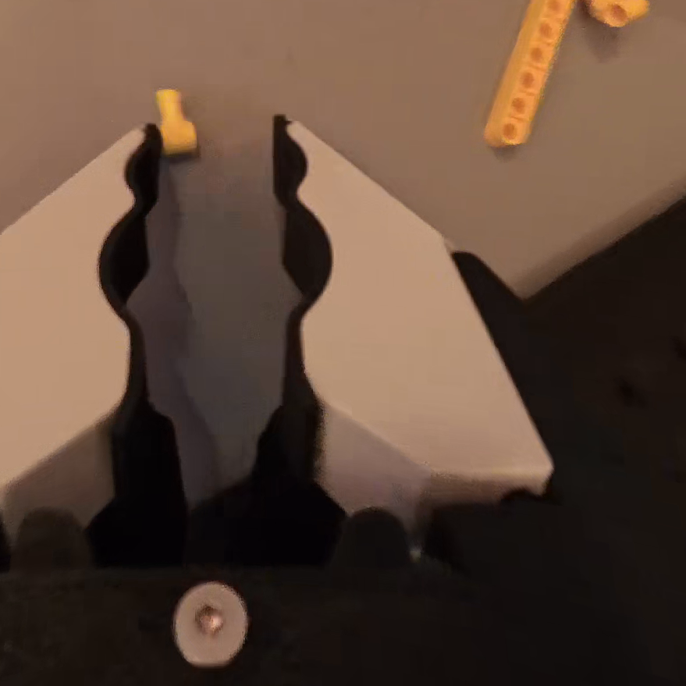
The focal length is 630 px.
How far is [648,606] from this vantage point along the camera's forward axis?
68mm

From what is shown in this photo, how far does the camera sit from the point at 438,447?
0.075m

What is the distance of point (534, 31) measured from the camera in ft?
0.570

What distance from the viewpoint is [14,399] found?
70mm

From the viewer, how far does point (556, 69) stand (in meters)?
0.187

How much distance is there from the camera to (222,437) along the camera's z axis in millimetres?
162

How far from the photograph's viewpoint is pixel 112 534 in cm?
15.3

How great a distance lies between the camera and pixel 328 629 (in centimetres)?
5.7

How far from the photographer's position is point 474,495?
0.073 m
